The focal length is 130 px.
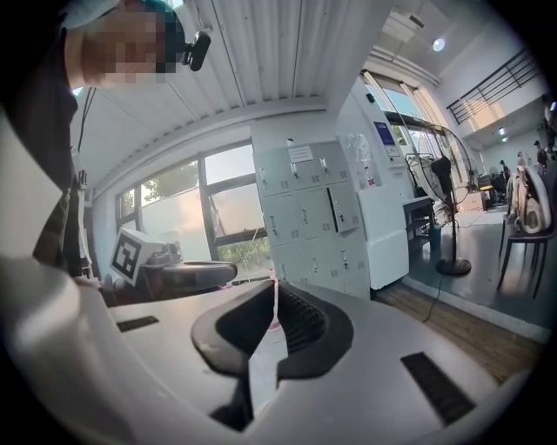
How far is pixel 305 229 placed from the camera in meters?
1.175

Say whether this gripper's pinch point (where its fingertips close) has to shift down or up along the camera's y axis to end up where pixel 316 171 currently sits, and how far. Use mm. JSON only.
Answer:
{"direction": "up", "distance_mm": 497}

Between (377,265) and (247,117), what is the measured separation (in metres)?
2.543

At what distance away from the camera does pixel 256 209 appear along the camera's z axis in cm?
206.3

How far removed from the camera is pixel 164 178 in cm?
216.7

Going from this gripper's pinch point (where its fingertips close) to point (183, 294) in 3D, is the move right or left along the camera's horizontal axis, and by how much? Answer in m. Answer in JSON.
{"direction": "left", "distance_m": 0.122}

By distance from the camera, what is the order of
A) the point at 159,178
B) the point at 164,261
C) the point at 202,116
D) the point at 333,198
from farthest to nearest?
the point at 159,178 → the point at 202,116 → the point at 333,198 → the point at 164,261

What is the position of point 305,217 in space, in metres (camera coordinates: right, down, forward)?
(0.271, 0.000, 1.180)

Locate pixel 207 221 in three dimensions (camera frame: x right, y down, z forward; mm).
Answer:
(-1138, 59, 2045)

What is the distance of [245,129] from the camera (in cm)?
185.1

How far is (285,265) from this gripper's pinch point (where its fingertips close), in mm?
1128

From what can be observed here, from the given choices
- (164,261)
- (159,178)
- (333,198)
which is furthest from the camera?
(159,178)

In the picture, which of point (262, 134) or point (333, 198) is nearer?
point (333, 198)

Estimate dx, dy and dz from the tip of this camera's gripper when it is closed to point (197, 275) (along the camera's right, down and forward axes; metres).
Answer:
(-0.098, 0.024, 0.047)

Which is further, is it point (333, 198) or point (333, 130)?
point (333, 130)

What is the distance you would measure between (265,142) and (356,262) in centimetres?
190.4

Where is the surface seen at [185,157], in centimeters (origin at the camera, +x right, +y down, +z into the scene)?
(-174.4, -116.1, 212.8)

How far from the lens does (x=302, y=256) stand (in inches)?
45.73

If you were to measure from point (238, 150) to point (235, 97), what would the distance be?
0.865 m

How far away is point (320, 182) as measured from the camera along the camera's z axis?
47.00 inches

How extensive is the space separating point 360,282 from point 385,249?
1.372 ft

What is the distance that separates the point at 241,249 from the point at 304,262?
1.182 metres

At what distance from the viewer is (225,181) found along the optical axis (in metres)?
2.091

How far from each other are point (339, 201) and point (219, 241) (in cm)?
182.6

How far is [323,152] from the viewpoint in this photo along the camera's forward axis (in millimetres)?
1212

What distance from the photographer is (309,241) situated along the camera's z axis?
1168 mm

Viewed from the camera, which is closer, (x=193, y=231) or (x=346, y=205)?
(x=346, y=205)
